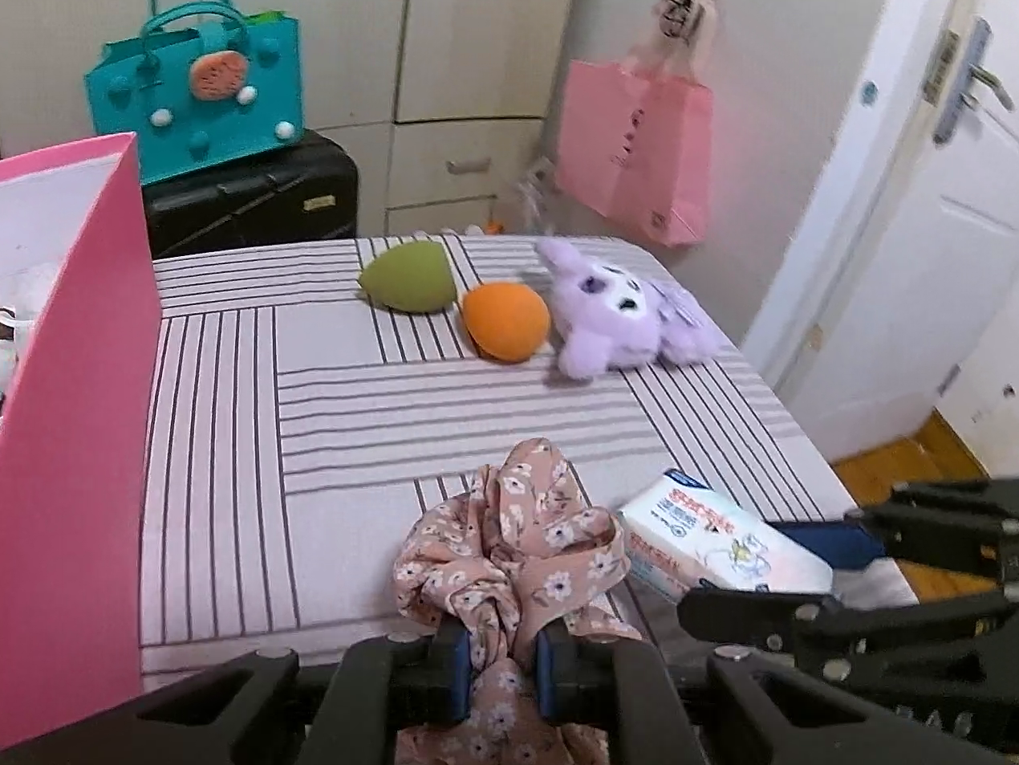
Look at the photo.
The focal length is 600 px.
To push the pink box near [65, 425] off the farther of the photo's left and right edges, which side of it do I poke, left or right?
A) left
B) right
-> A
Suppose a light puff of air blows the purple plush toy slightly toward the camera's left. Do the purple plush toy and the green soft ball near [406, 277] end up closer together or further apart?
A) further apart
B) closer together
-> B
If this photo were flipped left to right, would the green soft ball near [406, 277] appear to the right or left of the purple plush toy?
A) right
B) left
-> A
